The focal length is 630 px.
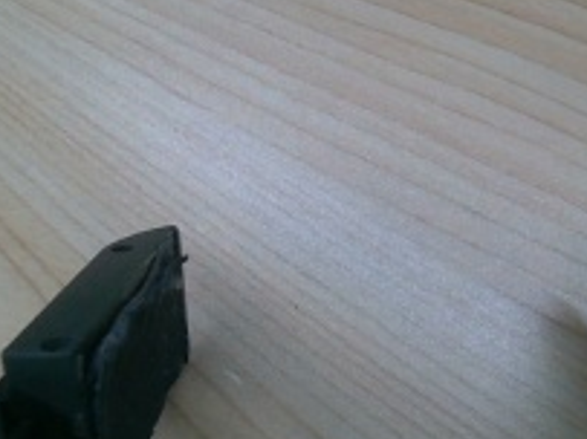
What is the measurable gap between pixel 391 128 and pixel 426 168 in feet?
0.039

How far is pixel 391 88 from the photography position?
0.438 feet

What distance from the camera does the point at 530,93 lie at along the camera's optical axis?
13.0cm

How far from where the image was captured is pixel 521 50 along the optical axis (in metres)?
0.136

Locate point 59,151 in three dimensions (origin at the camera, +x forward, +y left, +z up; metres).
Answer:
(0.130, 0.047, 0.014)

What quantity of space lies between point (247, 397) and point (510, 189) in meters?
0.063

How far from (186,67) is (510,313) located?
0.279 feet

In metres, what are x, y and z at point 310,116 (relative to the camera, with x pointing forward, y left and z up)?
(0.131, -0.004, 0.021)

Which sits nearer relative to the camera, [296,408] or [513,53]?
[296,408]

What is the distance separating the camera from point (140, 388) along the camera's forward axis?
0.074 m

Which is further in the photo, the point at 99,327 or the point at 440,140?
the point at 440,140

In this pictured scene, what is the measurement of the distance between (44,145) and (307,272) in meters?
0.061

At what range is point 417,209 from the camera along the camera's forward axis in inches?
4.66

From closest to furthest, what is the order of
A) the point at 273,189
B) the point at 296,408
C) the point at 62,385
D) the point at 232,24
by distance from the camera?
the point at 62,385
the point at 296,408
the point at 273,189
the point at 232,24

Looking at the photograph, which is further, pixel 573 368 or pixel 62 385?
pixel 573 368

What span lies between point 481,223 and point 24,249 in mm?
85

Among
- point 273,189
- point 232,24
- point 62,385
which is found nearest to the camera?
point 62,385

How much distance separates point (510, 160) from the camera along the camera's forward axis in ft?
0.401

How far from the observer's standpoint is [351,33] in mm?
142

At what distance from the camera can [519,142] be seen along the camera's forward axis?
0.408 ft

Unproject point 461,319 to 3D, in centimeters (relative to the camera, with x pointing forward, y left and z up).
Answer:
(10.8, -2.9, -1.7)

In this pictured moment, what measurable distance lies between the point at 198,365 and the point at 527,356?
0.056 meters

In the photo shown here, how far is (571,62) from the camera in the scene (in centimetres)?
13.4
